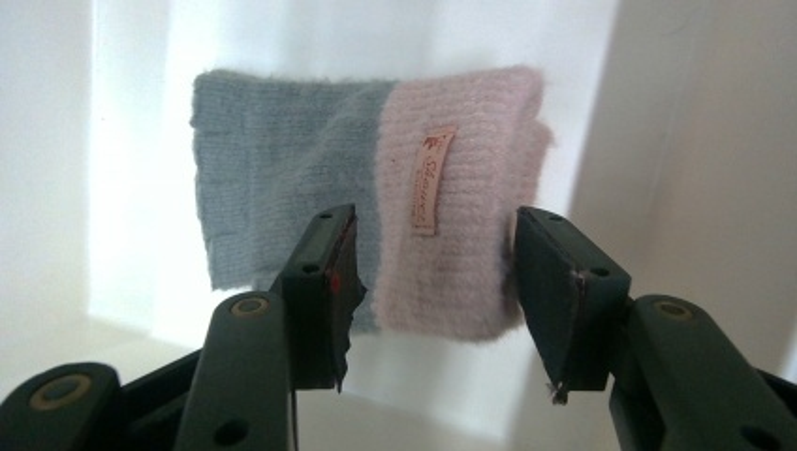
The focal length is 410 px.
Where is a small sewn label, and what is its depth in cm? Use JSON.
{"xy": [429, 156], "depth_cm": 12.6}
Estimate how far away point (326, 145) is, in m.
0.157
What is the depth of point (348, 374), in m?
0.196
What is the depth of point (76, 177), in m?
0.209
